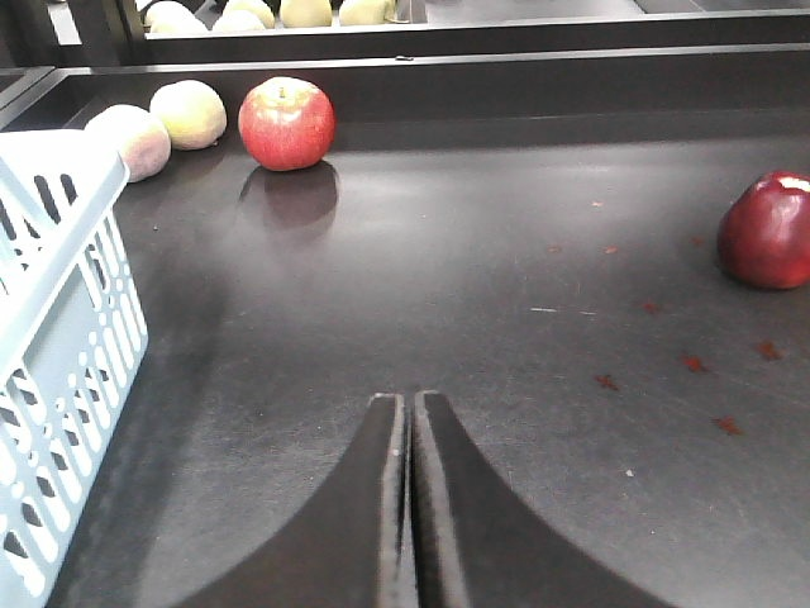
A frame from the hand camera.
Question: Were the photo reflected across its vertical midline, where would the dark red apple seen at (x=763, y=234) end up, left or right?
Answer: left

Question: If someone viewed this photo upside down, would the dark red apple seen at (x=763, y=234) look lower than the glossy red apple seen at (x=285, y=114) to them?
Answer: no

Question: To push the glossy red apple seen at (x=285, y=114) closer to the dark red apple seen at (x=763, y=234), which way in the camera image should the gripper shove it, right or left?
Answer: right

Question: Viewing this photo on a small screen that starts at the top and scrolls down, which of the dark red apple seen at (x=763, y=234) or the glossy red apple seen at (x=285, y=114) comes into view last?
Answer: the dark red apple

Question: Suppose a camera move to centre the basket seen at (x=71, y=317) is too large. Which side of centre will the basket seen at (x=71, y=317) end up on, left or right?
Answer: right

